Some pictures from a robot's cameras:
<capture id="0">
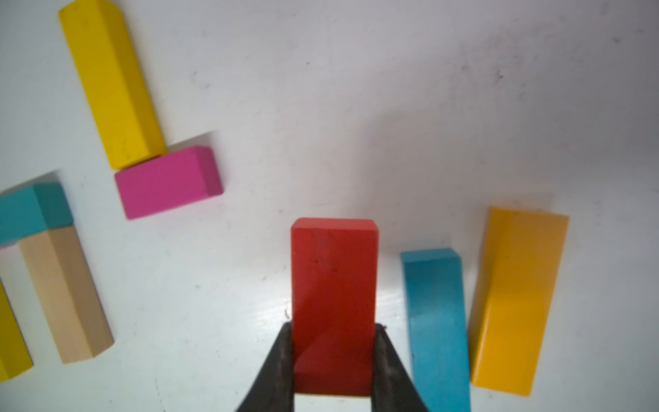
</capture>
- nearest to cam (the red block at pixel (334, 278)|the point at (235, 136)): red block at pixel (334, 278)
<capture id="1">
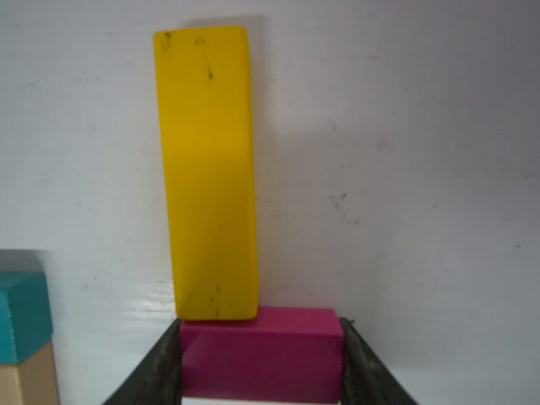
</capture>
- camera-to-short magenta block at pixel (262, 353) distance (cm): 7.9
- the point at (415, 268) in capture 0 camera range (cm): 12.0
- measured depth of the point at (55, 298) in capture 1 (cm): 9.1
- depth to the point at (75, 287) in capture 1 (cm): 9.0
